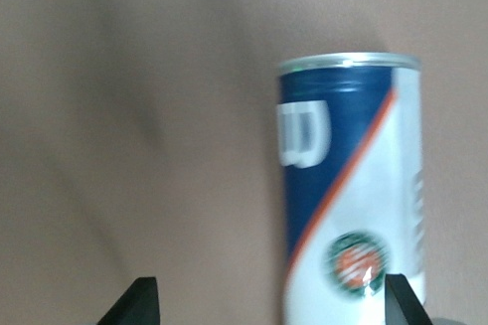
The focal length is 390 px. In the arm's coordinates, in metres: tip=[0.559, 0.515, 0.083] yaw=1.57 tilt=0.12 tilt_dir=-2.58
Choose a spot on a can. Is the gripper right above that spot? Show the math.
Can: pixel (354, 200)
Going straight down, the gripper lands at: (283, 246)
Offset right in the image ≈ 0.038 m
Offset up in the image ≈ 0.029 m
Image right, in the arm's axes = (cos(yaw), sin(yaw)) = (cos(1.57), sin(1.57)) = (0.001, 1.000)
Image up, in the arm's axes = (-sin(yaw), cos(yaw)) = (-1.000, 0.001)
Move = offset right × image right + offset up × image up = 0.038 × (0.001, 1.000) + 0.029 × (-1.000, 0.001) = (-0.029, 0.038) m
Target = tip + move = (0.559, 0.515) + (-0.029, 0.038) = (0.530, 0.553) m
Distance to move = √((-0.029)² + 0.038²) = 0.048 m
Lined up (within 0.02 m)? 0.048 ≥ 0.02, so no
